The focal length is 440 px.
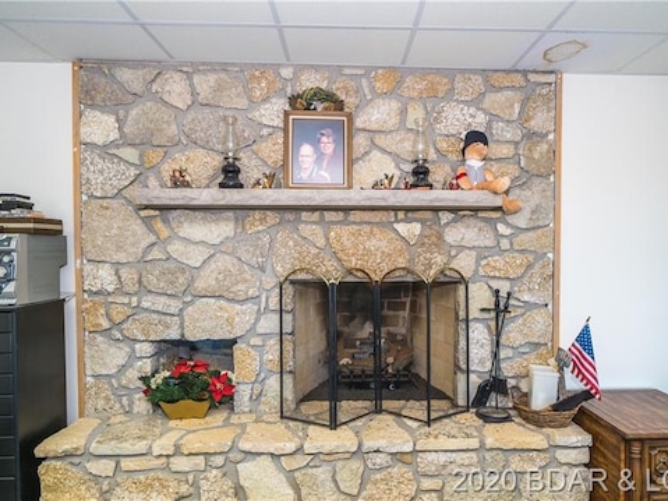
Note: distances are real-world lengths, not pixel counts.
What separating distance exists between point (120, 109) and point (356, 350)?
2016mm

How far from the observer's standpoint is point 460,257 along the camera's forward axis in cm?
251

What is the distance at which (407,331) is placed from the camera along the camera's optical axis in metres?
2.95

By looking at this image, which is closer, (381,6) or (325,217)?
(381,6)

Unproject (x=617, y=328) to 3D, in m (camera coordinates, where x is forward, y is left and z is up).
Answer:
(2.51, -1.70, -0.47)

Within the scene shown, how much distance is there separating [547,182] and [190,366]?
2304 mm

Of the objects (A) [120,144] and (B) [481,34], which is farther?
(A) [120,144]

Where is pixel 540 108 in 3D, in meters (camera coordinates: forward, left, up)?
(2.49, -1.21, 0.84)

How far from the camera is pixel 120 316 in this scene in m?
2.55

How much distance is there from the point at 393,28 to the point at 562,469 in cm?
232

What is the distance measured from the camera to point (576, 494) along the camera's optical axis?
2.13 m

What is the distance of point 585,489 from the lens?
7.02 ft

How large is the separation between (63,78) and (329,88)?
1.48m

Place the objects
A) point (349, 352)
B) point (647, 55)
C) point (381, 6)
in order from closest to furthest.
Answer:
1. point (381, 6)
2. point (647, 55)
3. point (349, 352)

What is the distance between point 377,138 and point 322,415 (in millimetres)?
1593

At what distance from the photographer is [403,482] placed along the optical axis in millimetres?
2137

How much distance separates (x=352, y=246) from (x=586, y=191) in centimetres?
143

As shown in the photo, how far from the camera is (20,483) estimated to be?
7.06ft

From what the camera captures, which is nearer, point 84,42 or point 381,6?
point 381,6

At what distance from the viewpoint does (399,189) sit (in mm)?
2431

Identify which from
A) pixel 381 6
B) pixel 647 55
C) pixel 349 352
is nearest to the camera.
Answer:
pixel 381 6

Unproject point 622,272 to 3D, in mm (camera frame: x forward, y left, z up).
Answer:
(2504, -1729, -133)

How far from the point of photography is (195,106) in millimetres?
2537
